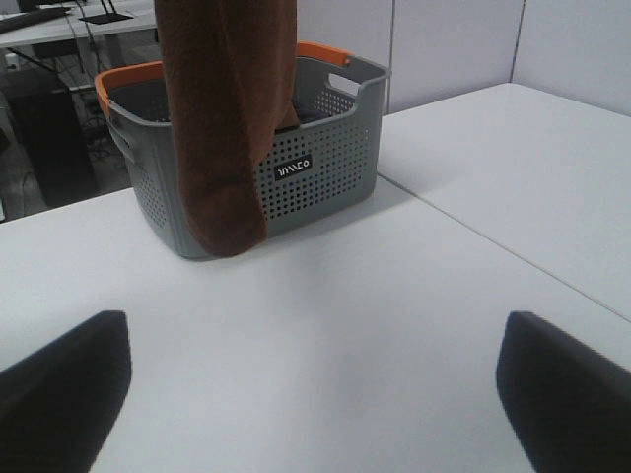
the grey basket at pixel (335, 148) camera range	58.3cm
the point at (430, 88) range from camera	98.9cm
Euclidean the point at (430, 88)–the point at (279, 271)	60.6cm
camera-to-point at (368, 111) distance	58.2cm
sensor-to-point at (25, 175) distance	217.0cm
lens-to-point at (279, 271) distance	55.0cm
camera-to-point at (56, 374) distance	8.8cm
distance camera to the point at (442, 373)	43.6cm
